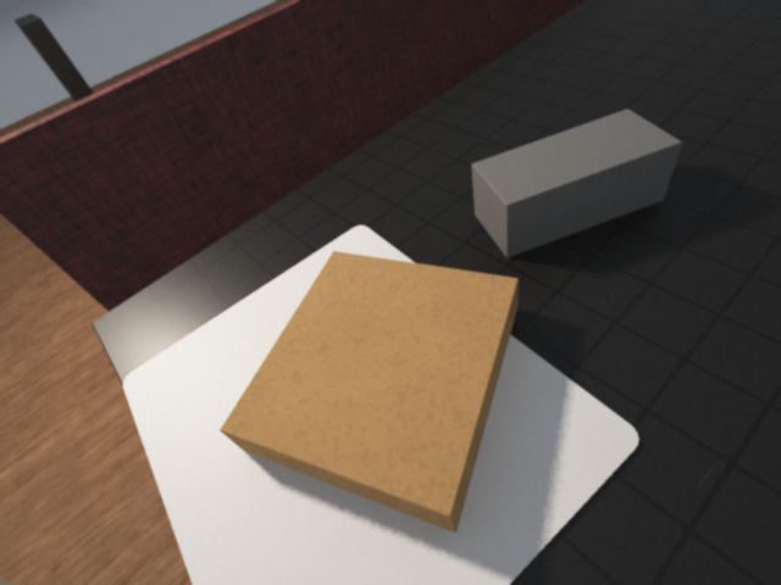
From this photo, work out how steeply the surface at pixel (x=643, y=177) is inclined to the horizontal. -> About 90 deg
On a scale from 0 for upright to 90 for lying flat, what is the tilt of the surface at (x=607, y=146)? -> About 90 deg
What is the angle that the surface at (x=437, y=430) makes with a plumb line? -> About 90 deg
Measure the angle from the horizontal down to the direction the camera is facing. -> About 48 deg
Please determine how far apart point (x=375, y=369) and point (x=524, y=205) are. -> About 20.3 cm
